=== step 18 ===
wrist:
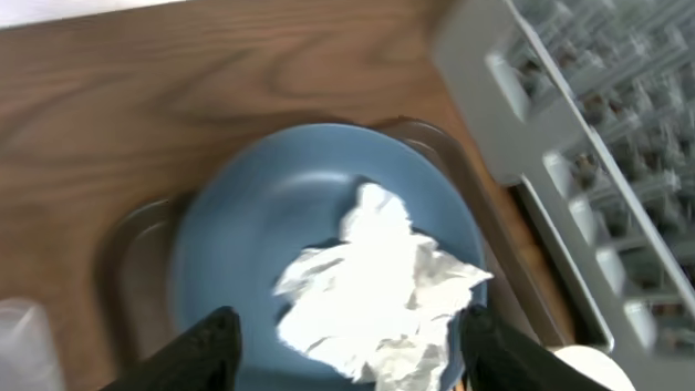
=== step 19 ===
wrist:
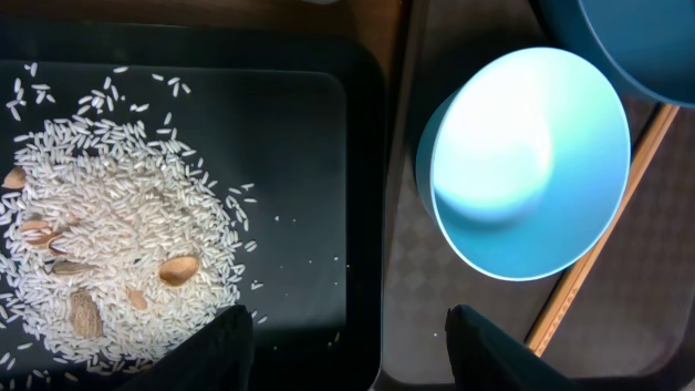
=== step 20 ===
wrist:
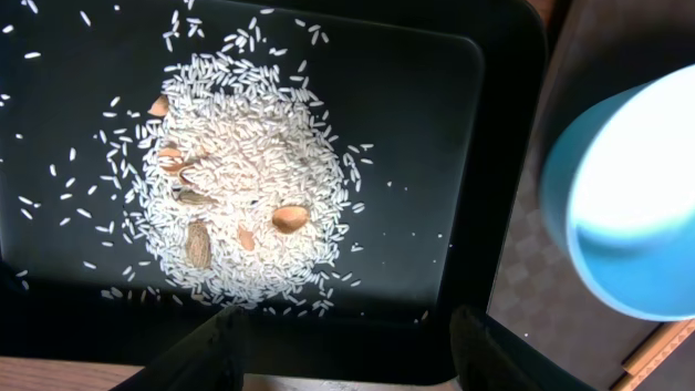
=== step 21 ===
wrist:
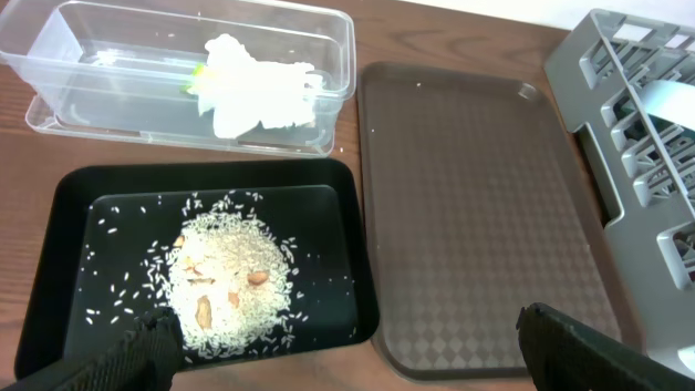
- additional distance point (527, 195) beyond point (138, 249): 0.122 m
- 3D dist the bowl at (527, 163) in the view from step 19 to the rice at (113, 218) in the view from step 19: 0.243 m
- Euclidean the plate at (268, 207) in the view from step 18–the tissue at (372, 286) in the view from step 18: 0.095 m
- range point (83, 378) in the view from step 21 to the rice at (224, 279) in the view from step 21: 0.280 m
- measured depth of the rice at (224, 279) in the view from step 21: 0.331 m
